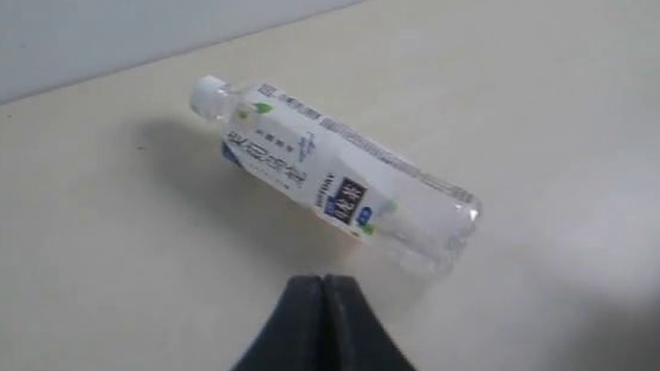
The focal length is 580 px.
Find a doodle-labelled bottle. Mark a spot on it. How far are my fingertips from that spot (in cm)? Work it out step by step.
Where the fingertips would meet: pixel (329, 318), depth ≈ 12.0 cm
Doodle-labelled bottle: pixel (356, 184), depth ≈ 36.1 cm
Forward = object depth - fingertip depth = 36.1 - 12.0 = 24.1 cm
Right of the fingertips ≈ 2.0 cm
Down from the fingertips ≈ -1.9 cm
Straight-line distance = √(forward² + right² + down²) = √(24.1² + 2.0² + (-1.9)²) = 24.3 cm
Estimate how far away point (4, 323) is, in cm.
33.2
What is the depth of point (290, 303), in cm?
10.1
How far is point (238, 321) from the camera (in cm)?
35.5
